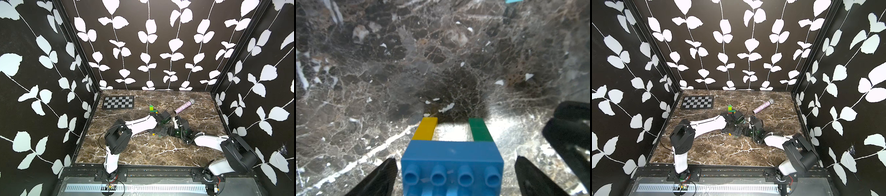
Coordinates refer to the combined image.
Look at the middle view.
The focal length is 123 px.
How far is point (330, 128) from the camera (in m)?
0.133
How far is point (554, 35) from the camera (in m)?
0.112
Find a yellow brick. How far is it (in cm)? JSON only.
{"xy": [425, 128], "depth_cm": 10.8}
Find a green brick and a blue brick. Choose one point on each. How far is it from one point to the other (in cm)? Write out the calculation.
Green brick: pixel (481, 130), depth ≈ 10.7 cm
Blue brick: pixel (452, 153), depth ≈ 7.9 cm
Difference across the image ≈ 2.5 cm
Depth difference = 10.7 − 7.9 = 2.8 cm
Distance = √(difference across the image² + depth difference²) = √(2.5² + 2.8²) = 3.8 cm
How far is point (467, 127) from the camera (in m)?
0.133
